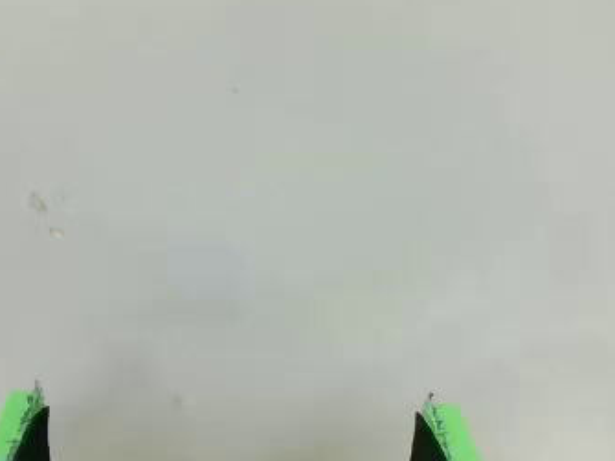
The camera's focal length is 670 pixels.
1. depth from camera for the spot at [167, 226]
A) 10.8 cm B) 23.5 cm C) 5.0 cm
B
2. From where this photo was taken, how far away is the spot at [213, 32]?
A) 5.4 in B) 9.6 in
B
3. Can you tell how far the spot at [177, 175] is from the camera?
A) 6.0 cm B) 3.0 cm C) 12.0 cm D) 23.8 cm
D
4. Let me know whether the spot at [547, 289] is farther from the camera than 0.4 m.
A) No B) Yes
A
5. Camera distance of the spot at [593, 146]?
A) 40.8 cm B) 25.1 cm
B
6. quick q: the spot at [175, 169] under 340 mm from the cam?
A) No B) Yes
B
